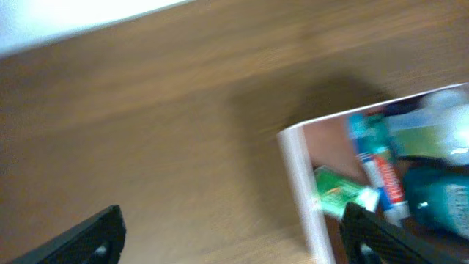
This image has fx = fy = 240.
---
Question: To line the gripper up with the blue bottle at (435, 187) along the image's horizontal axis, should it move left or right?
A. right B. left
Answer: A

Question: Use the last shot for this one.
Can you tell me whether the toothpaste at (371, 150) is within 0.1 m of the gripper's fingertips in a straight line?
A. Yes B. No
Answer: B

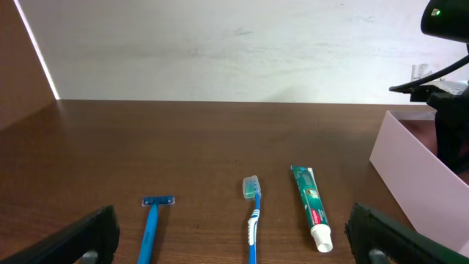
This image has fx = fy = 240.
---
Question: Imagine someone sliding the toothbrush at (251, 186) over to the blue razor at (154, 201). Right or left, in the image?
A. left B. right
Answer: A

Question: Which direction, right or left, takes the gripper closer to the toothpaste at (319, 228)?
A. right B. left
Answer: A

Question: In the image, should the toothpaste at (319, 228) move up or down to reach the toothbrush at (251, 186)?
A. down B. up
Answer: B

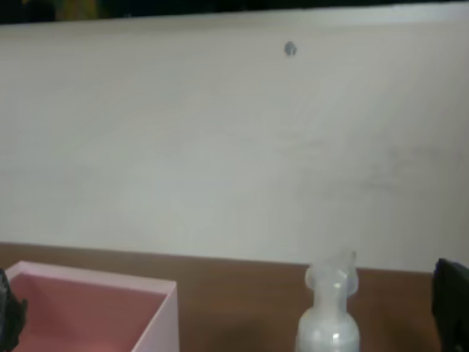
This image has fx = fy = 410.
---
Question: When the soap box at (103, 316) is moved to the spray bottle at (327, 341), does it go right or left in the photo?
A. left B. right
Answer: B

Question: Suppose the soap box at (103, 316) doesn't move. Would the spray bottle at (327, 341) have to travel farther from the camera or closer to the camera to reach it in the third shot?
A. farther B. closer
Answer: A

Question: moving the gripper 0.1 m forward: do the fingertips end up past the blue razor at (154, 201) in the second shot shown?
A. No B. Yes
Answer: A

